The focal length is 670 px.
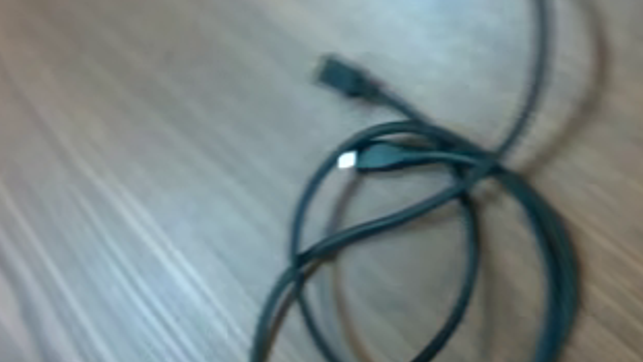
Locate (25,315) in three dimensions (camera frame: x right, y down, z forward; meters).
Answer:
(-0.184, 0.084, 0.448)

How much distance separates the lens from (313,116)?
34.2 centimetres

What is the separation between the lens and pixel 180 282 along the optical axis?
0.382 m

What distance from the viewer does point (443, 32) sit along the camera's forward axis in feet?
1.008

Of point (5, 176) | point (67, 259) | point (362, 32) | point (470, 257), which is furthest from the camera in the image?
point (5, 176)

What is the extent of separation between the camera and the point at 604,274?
263 mm

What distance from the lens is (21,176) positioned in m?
0.459

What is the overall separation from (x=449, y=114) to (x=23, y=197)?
296 mm

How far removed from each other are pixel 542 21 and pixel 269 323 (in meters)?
0.198

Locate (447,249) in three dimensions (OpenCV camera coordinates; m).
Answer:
(0.058, 0.031, 0.300)

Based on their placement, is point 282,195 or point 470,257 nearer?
point 470,257

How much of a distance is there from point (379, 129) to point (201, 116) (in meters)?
0.113

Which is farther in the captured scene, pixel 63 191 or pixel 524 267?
pixel 63 191

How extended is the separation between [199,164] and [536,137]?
0.615 feet

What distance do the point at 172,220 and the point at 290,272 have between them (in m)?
0.084

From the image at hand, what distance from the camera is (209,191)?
14.74 inches

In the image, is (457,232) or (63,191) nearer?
(457,232)

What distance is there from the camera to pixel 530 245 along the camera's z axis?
0.919 ft

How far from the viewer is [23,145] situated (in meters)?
0.461

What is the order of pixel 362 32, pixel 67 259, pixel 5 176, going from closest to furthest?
pixel 362 32
pixel 67 259
pixel 5 176

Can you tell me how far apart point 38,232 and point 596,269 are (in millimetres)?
342

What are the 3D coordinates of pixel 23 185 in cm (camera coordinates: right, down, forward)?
(-19.1, 0.2, 45.8)

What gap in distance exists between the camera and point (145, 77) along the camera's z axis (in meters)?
0.406
